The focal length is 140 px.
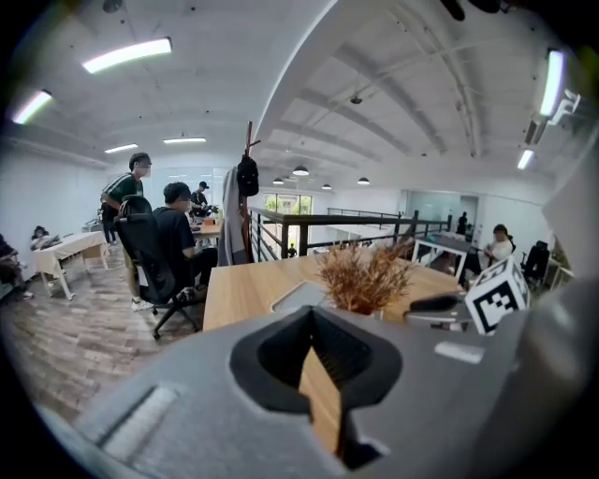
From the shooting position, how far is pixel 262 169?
6.020 meters

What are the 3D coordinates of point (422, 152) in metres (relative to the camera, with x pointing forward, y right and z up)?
(4.176, 4.655, 3.395)

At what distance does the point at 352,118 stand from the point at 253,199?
511.0cm

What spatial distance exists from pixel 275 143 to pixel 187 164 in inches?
122.70

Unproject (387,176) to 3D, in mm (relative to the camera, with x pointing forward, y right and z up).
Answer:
(5511, 3606, 2740)

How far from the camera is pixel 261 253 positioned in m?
2.064

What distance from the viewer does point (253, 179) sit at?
0.889m

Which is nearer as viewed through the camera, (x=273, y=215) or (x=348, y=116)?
(x=273, y=215)

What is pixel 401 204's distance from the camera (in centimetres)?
546.1

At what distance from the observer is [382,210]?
19.464 feet

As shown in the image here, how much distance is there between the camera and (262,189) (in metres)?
6.175

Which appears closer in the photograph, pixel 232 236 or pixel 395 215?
pixel 232 236

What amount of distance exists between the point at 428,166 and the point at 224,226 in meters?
7.039

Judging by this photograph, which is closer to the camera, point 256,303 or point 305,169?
point 256,303

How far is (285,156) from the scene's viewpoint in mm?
5579

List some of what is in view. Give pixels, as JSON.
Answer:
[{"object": "standing person", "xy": [132, 182]}, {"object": "seated person", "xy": [179, 229]}]

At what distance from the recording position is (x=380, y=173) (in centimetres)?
567.1

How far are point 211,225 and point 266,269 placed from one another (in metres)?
1.623
